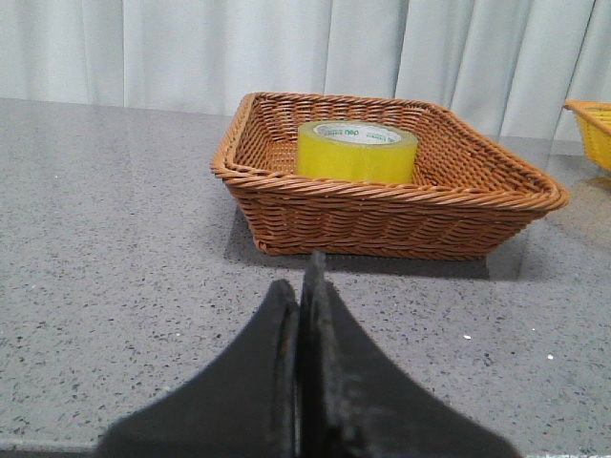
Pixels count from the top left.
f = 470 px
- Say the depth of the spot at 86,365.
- 224 millimetres
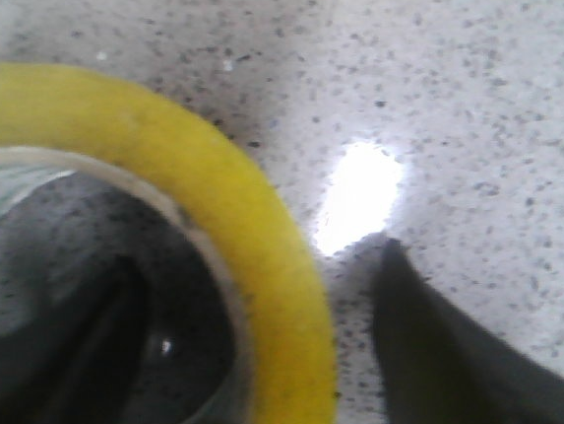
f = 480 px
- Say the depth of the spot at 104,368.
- 95 millimetres
